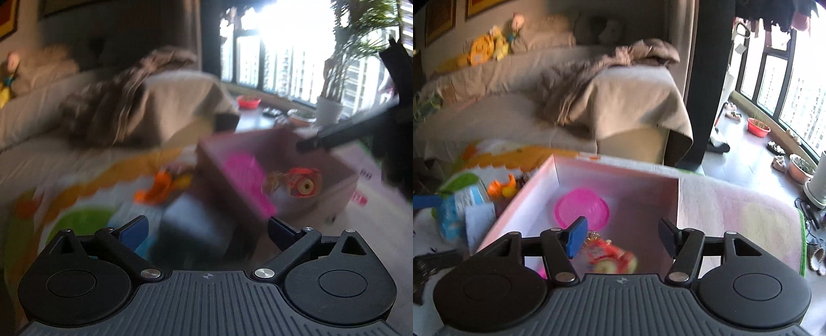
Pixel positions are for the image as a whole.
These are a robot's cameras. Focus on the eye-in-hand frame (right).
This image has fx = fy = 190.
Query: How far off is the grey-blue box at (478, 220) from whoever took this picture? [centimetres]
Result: 20.1 cm.
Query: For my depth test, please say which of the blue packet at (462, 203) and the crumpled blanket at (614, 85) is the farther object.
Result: My answer is the crumpled blanket.
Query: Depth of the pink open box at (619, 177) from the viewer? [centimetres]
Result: Roughly 27.4 cm.
